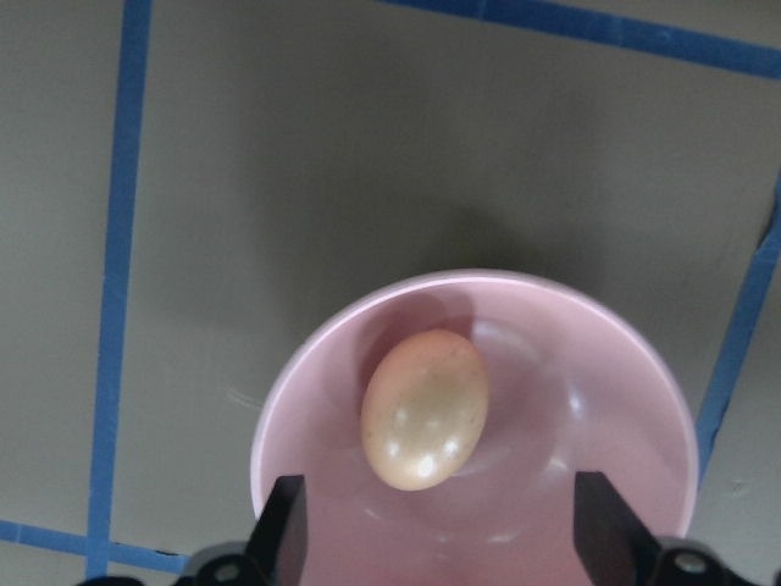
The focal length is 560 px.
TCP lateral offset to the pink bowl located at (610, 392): 2.4 inches right
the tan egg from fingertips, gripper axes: 0.1 inches left; 0.6 inches up; 1.2 inches forward
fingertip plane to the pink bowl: 1.2 inches
